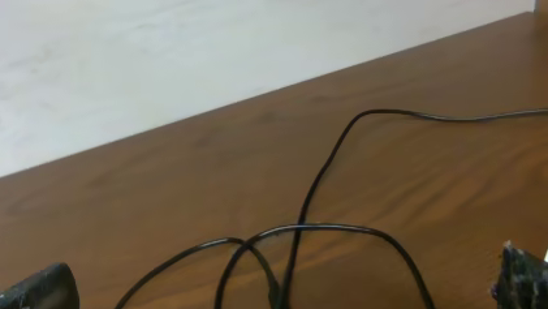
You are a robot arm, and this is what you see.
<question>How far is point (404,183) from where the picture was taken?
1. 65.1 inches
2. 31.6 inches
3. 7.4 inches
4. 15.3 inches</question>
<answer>4.</answer>
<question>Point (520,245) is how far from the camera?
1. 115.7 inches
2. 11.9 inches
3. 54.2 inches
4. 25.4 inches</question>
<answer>2.</answer>
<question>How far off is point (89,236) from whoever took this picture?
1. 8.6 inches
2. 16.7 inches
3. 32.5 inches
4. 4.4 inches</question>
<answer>2.</answer>
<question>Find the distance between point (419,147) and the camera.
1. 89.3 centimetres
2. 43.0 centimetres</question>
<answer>2.</answer>
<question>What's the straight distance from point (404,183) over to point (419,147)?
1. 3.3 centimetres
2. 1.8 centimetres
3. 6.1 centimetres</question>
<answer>3.</answer>
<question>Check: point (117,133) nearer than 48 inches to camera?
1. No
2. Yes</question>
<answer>2.</answer>
